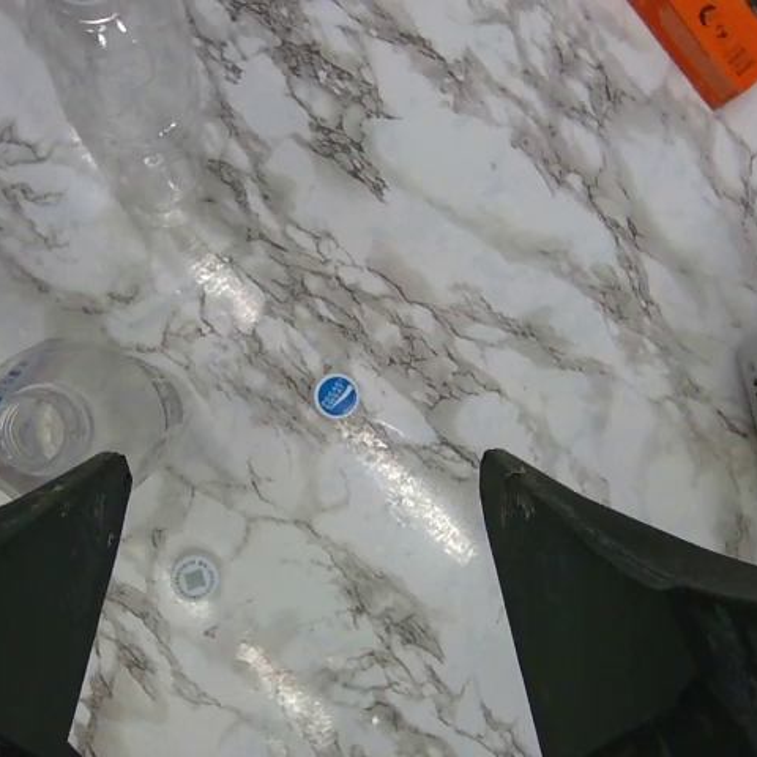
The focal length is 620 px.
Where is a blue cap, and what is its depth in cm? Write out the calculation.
Pixel: (336, 396)
Opposite edges: (319, 380), (352, 412)
Apparent size = sqrt((352 - 319)**2 + (412 - 380)**2) = 46 px
Actual size ~ 3.0 cm
Distance from the camera = focal length * actual size / apparent size = 620 * 3.0 / 46 = 40.4 cm
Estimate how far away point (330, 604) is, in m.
0.401
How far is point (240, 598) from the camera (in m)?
0.394
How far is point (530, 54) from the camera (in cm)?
42.6
